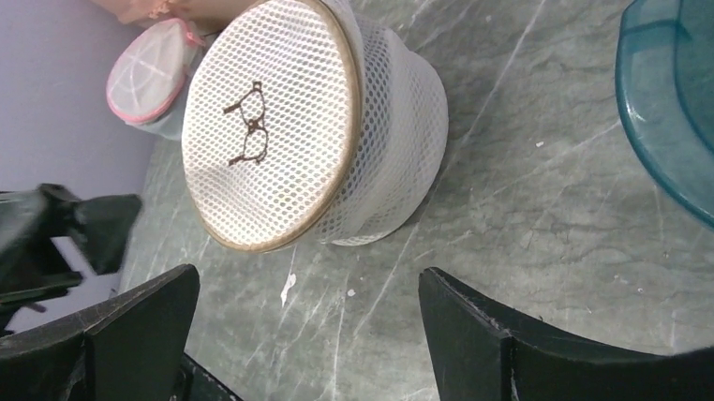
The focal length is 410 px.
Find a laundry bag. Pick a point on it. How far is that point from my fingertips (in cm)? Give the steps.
Where the fingertips would meet: at (308, 274), depth ≈ 14.9 cm
Laundry bag: at (315, 130), depth ≈ 22.9 cm
Ahead = object depth − fingertip depth = 22.9 − 14.9 = 8.0 cm
Right of the fingertips ≈ 0.1 cm
Down from the fingertips ≈ -7.1 cm
Straight-line distance = √(ahead² + right² + down²) = √(8.0² + 0.1² + (-7.1)²) = 10.7 cm
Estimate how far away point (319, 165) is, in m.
0.222
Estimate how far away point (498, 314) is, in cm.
9.4
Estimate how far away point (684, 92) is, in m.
0.129
